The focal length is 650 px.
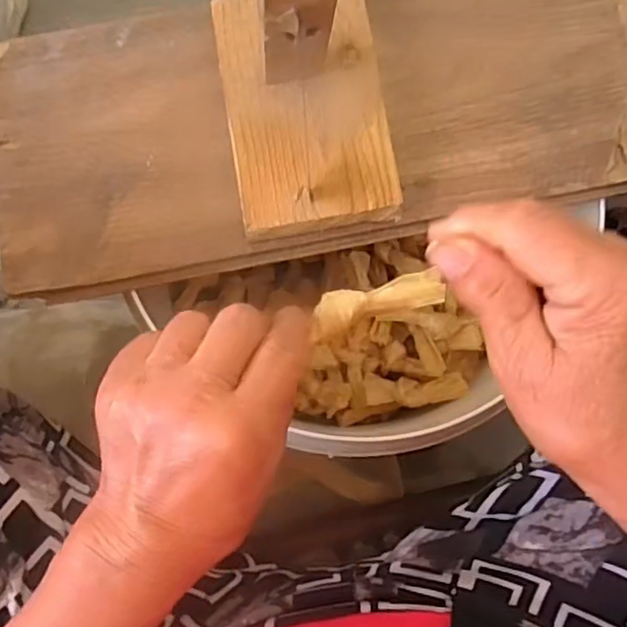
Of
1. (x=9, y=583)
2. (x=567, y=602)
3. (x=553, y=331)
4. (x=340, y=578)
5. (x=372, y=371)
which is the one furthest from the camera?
(x=372, y=371)

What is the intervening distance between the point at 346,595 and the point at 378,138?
254mm

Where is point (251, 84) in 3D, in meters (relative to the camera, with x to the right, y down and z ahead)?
(-0.036, -0.131, 0.374)

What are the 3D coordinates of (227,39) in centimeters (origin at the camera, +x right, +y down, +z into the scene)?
(-5.0, -16.0, 38.0)

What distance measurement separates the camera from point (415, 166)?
38.5 centimetres

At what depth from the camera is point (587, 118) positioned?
396 millimetres

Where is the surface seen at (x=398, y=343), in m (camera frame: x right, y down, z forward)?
(0.062, 0.022, 0.476)

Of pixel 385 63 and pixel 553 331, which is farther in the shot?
pixel 385 63

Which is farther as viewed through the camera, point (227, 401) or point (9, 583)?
point (9, 583)

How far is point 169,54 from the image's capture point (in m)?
0.396

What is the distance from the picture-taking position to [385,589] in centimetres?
35.2

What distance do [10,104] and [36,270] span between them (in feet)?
0.350

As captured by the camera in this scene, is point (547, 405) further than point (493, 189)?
No

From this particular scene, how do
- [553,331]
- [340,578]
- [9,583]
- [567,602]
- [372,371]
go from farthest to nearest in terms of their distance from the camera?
[372,371], [340,578], [567,602], [9,583], [553,331]

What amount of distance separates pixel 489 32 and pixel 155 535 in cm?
34.1

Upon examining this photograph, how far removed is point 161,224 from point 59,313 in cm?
18.9

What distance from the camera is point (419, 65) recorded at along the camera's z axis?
1.284ft

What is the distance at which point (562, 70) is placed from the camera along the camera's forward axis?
1.317 ft

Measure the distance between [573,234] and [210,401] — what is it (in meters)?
0.144

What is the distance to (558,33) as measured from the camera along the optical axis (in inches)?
15.85

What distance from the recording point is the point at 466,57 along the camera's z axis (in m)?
0.395

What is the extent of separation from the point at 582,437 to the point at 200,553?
157 mm

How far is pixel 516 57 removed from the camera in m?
0.402
